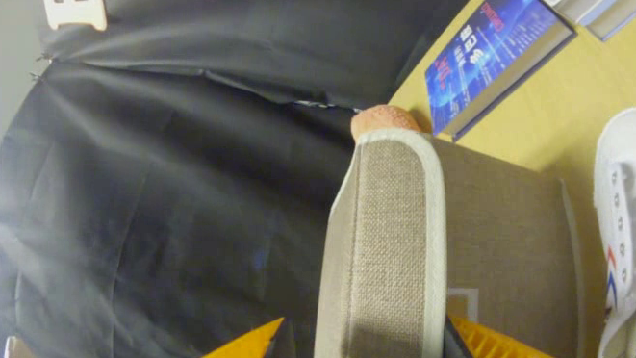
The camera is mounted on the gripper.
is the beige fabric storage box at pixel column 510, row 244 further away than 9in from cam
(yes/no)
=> No.
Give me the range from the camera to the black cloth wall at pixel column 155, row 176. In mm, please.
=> 797
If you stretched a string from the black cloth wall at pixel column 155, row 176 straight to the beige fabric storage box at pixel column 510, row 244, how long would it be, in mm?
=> 854
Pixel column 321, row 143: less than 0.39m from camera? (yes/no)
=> No.
